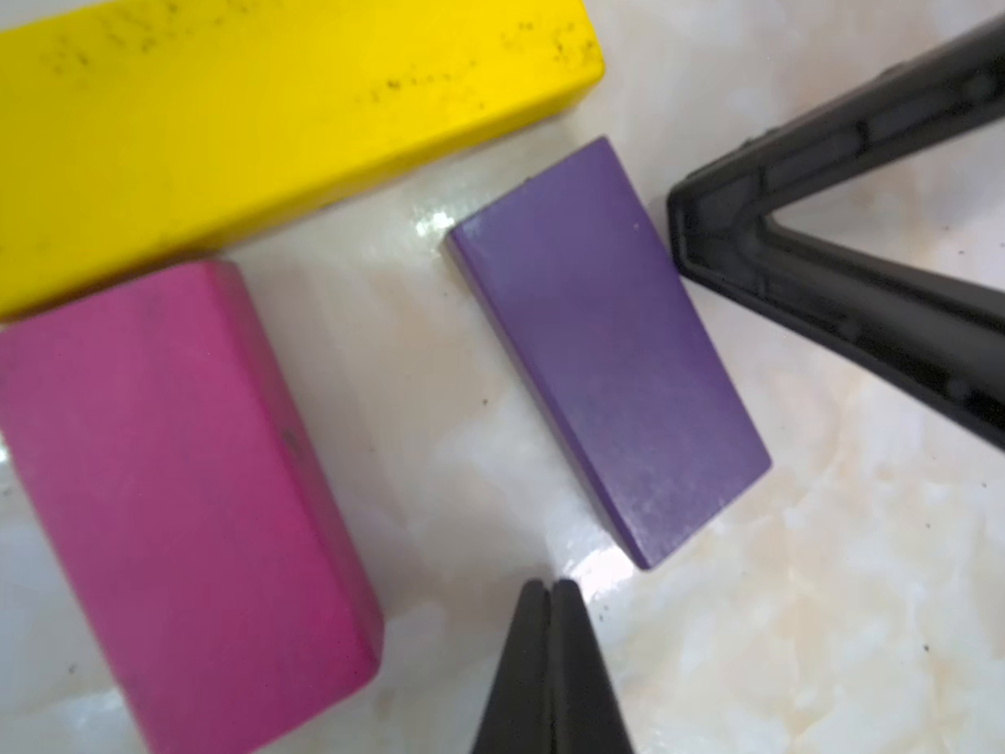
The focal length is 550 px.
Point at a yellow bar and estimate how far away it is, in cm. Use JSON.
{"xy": [85, 144], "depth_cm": 6.6}
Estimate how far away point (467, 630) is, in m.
0.094
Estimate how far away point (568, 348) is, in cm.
8.1
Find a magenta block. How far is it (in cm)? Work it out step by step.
Position in the image: (133, 392)
Edge pixels: (93, 296), (287, 731)
Size in the image = √((287 - 93)² + (731 - 296)²) = 476 px
True size ≈ 5.9 cm
Depth = focal length · true size / size in the image = 550 · 5.9 / 476 = 6.8 cm
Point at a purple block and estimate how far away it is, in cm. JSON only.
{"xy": [563, 260], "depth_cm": 8.1}
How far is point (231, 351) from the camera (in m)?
0.072
